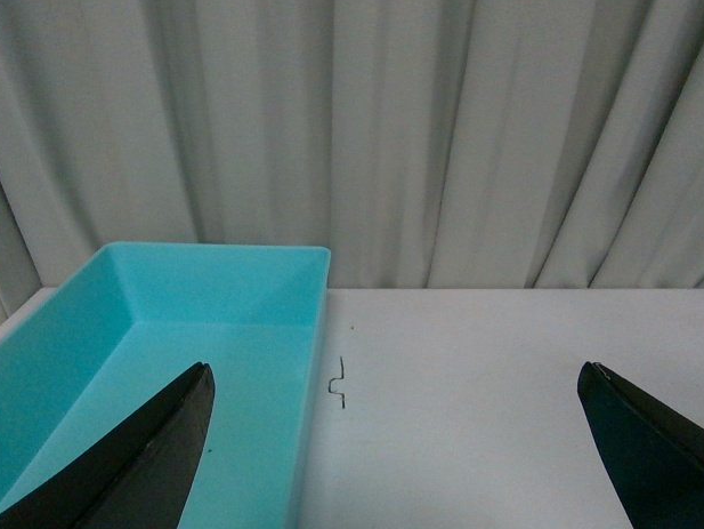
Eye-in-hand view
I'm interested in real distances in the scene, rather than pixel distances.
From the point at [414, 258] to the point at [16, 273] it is 487 mm.
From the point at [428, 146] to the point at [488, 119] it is 66 mm.
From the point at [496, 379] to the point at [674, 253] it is 312 mm.
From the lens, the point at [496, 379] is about 460 mm away.
